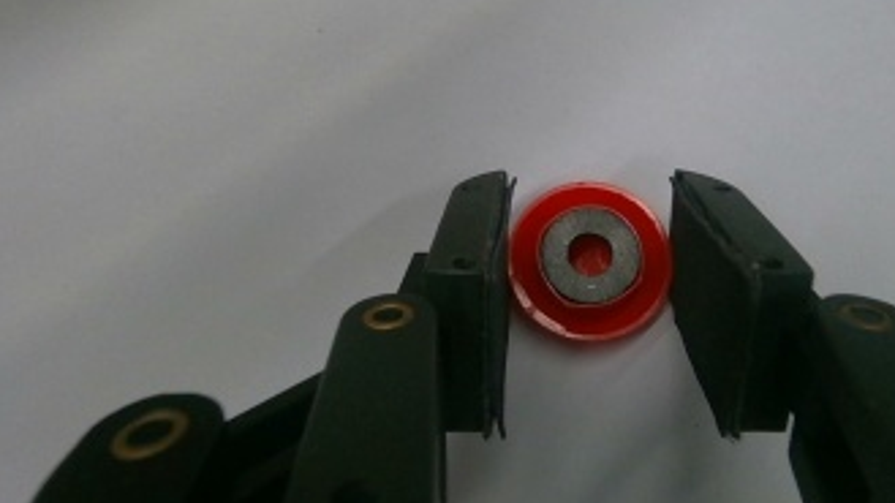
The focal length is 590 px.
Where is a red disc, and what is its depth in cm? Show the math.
Location: (588, 322)
Opposite edges: (590, 183), (590, 338)
Span in the image = 338 - 183 = 155 px
Physical span: about 2.5 cm
Distance = focal length * physical span / span in the image = 590 * 2.5 / 155 = 9.5 cm
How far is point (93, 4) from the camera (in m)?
0.137
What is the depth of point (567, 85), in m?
0.127
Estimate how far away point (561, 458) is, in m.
0.098
